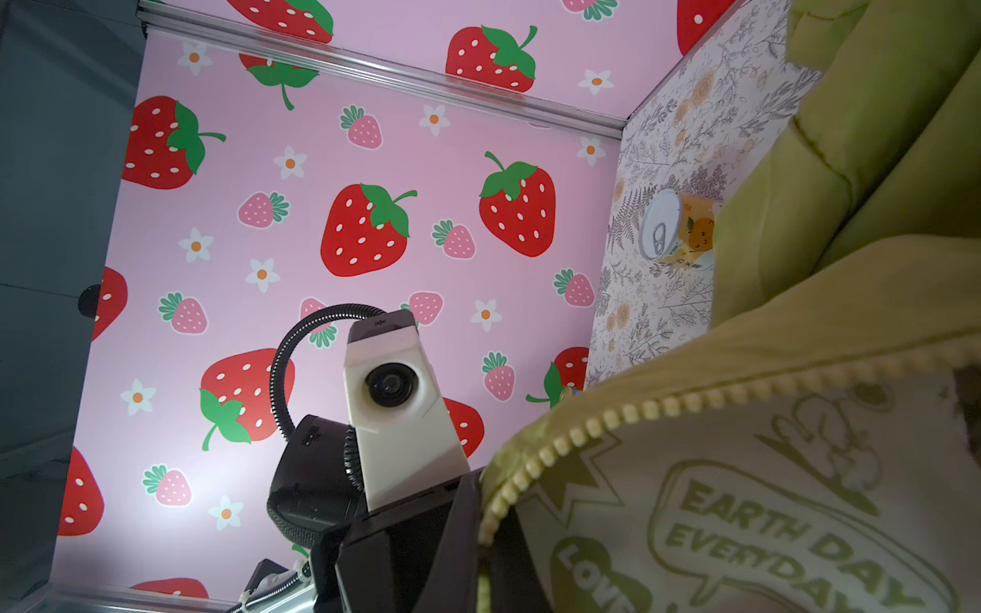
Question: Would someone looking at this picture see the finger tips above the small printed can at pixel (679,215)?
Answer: No.

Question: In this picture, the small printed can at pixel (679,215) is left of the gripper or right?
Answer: Right.

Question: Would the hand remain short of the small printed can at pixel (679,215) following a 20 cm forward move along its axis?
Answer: Yes.

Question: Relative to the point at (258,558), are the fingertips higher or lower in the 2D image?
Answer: Higher.

